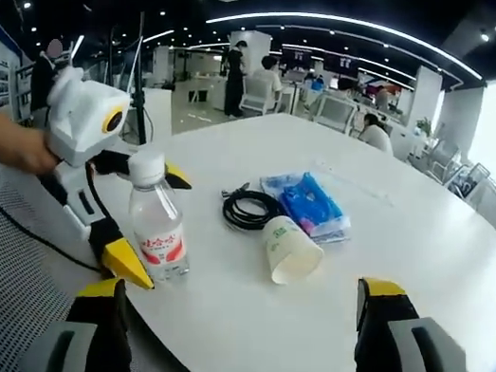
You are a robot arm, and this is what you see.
- width of the paper cup in scene: 2.5 in
- the table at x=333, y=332 / the blue tissue pack at x=306, y=204 distance: 9.2 in
- depth reading for the table: 7.7 in
- depth of the paper cup: 9.2 in
- the blue tissue pack distance to camera: 14.4 in
